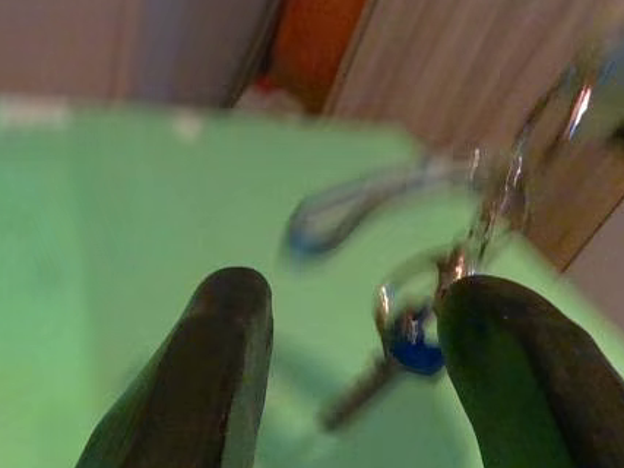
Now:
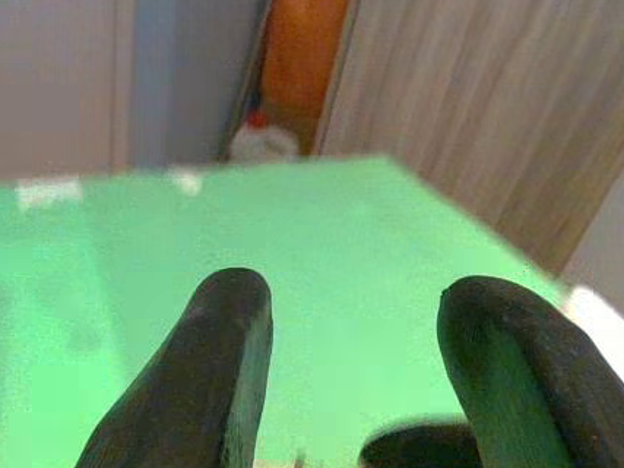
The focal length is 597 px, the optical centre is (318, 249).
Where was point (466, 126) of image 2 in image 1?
[482, 115]
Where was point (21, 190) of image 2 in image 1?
[1, 110]
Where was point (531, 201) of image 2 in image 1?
[537, 201]
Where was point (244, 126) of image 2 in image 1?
[252, 86]
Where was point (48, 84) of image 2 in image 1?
[52, 11]
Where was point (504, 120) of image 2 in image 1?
[522, 114]
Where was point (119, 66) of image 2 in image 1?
[129, 3]
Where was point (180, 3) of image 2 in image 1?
out of view
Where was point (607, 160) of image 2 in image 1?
[622, 168]
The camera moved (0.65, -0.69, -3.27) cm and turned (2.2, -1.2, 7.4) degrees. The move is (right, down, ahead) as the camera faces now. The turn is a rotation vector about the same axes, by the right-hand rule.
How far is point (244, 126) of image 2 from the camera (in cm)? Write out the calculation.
Same point in image 1: (252, 86)
Lens distortion: small
With the camera's turn undone = (252, 86) rotated by (-2.2, 1.2, -7.4) degrees = (246, 120)
Disparity in y = 120 − 126 = -6 px, too small to triangulate
Estimated depth ≈ 116.5 cm
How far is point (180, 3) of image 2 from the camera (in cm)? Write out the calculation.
Same point in image 1: out of view, so can't triangulate
Estimated depth ≈ 97.8 cm
